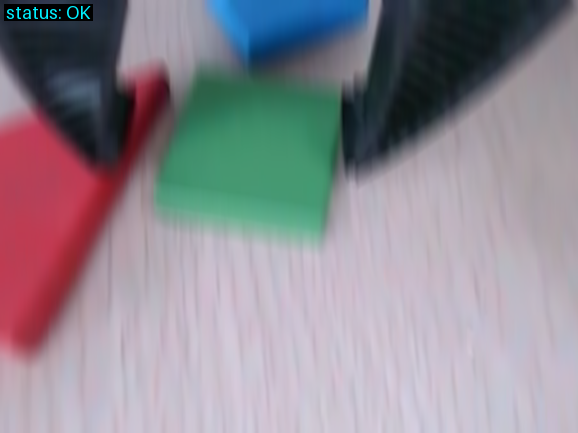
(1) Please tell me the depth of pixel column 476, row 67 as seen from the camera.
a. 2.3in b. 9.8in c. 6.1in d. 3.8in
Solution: d.
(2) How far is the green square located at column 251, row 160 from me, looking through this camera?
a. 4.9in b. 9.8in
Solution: a.
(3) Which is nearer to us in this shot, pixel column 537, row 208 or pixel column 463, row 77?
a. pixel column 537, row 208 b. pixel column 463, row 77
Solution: b.
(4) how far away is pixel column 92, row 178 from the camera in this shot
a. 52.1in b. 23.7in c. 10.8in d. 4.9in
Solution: d.
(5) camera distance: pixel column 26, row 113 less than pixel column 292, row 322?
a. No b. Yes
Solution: a.
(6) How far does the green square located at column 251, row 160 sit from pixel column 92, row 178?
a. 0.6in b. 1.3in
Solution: b.
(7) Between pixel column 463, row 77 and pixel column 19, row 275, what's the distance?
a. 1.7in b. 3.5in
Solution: b.
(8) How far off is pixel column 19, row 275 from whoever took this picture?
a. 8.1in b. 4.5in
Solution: b.
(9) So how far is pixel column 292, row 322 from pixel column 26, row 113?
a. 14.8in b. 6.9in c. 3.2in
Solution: c.
